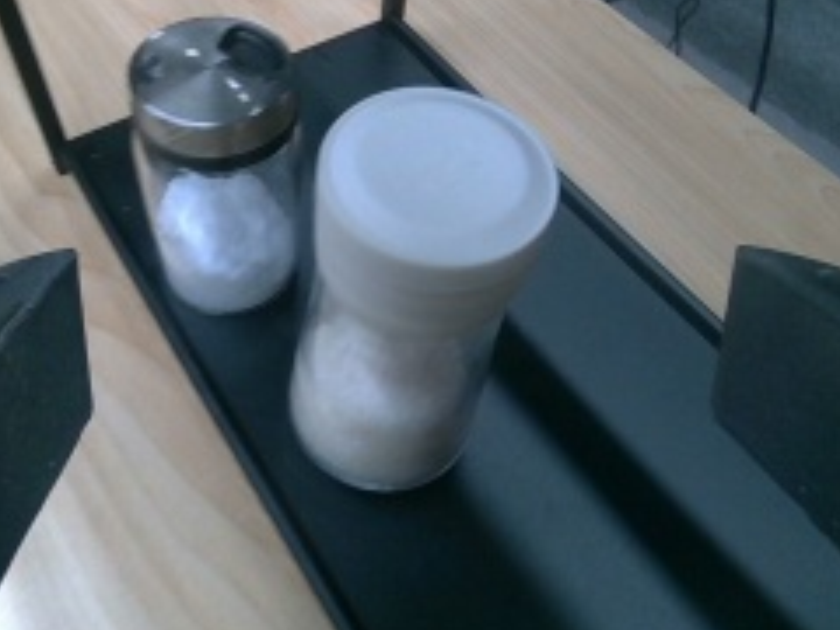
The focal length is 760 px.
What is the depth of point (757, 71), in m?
1.514
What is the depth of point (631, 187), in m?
0.380
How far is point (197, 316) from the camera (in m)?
0.308
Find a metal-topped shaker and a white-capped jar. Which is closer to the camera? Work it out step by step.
Metal-topped shaker: pixel (218, 162), depth ~ 24.1 cm
White-capped jar: pixel (411, 285), depth ~ 17.0 cm
Compare the depths: 17.0 < 24.1
Answer: white-capped jar
